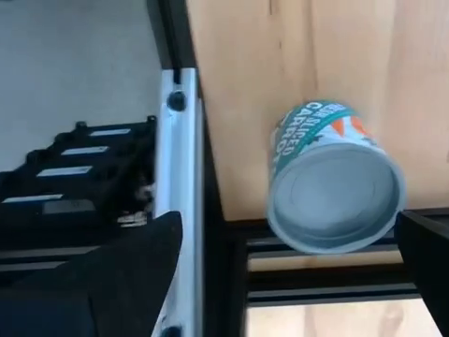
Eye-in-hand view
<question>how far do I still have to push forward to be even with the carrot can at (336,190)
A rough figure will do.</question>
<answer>0.04m</answer>
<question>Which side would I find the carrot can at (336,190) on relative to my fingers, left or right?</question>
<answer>right</answer>
